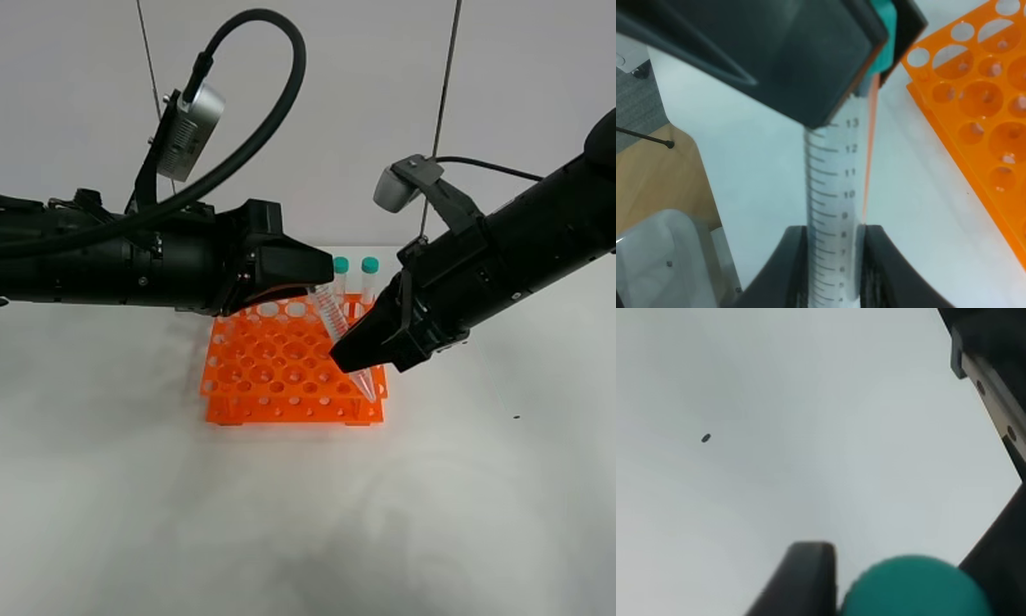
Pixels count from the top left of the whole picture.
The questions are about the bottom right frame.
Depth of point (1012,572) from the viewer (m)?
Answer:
About 0.107 metres.
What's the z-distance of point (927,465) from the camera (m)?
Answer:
About 0.599 metres.
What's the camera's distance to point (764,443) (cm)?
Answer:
About 48.3 centimetres.
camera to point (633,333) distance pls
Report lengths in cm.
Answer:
About 43.8 centimetres.
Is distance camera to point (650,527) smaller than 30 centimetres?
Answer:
No.
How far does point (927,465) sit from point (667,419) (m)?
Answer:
About 0.225 metres.
